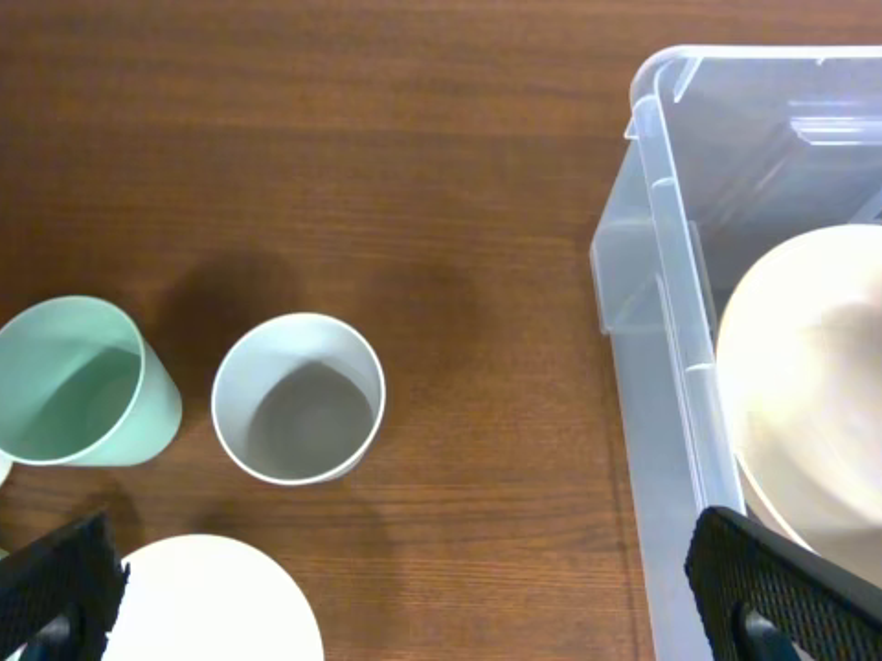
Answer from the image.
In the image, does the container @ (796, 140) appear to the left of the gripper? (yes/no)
No
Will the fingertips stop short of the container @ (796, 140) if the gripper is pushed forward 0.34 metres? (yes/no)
No
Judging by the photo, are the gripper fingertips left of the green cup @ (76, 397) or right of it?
Right
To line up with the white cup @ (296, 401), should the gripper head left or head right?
Left
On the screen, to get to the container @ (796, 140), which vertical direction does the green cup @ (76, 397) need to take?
Up
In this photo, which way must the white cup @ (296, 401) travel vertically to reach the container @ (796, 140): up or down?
Up
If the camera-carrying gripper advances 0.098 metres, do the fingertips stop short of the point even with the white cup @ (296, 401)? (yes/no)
Yes
